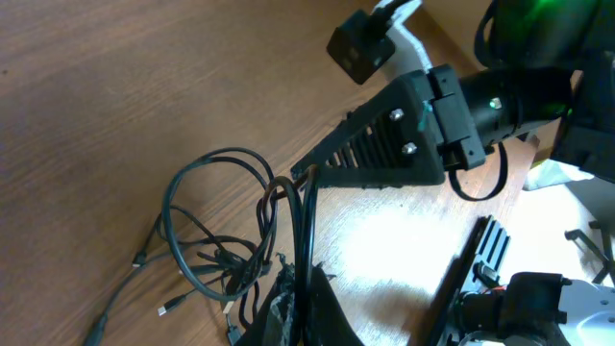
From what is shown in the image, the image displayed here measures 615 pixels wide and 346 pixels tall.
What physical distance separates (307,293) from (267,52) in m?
0.50

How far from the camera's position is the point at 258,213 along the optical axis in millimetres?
400

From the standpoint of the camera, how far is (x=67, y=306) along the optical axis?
30.1 cm

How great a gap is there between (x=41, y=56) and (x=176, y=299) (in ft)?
1.08

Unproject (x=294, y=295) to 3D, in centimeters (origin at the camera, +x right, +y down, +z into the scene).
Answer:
(-0.3, 2.9, 7.4)

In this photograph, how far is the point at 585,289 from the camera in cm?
33.7

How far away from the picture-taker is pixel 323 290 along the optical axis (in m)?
0.08

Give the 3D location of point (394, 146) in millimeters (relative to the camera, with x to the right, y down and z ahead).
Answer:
(50, -16, 182)

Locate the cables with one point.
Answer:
(306, 231)

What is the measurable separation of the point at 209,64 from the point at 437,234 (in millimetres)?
458

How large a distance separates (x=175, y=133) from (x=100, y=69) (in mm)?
121

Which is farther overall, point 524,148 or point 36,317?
point 524,148

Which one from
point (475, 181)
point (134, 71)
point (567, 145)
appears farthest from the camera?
point (475, 181)

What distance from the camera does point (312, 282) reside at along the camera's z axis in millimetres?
81

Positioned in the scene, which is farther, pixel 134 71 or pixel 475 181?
pixel 475 181

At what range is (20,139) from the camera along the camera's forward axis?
0.33 m

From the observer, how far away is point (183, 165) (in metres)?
0.39

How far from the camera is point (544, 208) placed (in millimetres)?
2063
